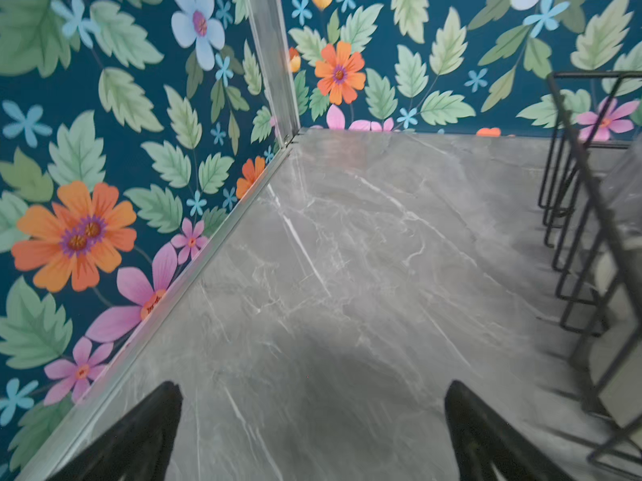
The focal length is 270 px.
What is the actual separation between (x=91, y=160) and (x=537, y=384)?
0.409 metres

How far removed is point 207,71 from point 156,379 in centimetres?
35.2

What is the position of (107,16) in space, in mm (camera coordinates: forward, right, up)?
(247, -199, 196)

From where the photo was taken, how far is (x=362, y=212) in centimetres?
32.8

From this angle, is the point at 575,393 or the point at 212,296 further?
the point at 212,296

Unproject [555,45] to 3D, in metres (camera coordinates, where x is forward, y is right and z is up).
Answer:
(0.348, 0.292, 0.228)

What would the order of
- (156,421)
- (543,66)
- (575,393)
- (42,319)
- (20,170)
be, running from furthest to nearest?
(543,66) > (42,319) > (20,170) > (575,393) > (156,421)

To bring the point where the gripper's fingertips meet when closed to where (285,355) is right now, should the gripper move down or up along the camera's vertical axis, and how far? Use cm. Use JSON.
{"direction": "down", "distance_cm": 3.8}

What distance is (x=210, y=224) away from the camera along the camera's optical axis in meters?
0.406

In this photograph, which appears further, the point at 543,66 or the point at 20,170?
the point at 543,66

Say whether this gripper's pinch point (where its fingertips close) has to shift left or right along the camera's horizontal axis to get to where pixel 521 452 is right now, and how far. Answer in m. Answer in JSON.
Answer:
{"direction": "right", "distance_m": 0.050}

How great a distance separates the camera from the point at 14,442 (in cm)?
22.5

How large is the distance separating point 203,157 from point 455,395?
390 millimetres

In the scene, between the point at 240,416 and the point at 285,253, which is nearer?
the point at 240,416

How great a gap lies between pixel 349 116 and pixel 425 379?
0.429 metres

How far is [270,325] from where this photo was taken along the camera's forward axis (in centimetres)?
24.3

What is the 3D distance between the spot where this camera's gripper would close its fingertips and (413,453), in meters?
0.125

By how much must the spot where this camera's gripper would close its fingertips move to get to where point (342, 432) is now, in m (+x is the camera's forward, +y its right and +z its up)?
(0.090, 0.018, -0.071)

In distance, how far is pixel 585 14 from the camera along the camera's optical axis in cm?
32.5

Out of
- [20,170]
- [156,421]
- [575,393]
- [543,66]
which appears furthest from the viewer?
[543,66]

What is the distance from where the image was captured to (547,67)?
364mm

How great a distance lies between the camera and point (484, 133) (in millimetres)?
436

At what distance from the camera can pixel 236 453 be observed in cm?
18.2

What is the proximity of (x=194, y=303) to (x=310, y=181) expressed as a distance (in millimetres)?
212

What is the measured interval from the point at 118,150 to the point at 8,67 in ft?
0.293

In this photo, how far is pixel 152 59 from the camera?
29.1 centimetres

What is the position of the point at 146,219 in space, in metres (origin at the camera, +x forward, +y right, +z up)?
(0.312, -0.206, 0.022)
